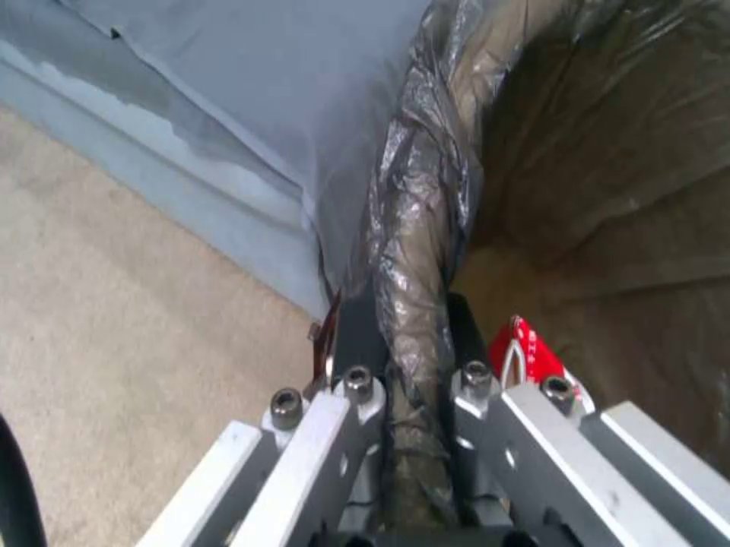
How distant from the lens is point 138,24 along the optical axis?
44.5 centimetres

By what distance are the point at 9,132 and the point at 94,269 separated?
0.49 m

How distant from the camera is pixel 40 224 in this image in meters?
0.73

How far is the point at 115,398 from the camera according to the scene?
572 mm

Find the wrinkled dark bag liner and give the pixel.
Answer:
(415, 227)

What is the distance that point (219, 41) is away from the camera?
419mm

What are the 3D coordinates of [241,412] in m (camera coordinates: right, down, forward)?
(-0.184, 0.152, 0.552)

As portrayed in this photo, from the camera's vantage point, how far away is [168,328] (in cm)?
62.9

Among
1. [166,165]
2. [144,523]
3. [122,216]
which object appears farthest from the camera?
[122,216]

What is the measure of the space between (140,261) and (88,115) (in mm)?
209

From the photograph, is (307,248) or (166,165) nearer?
(307,248)

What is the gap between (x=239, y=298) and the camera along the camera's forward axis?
0.65 metres

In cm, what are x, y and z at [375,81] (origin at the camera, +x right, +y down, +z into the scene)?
(1.2, -16.0, 40.2)

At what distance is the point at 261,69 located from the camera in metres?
0.39

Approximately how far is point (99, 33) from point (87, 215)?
0.38 meters

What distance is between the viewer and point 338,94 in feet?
1.23

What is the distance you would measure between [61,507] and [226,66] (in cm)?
49.7

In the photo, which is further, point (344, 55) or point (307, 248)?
point (307, 248)
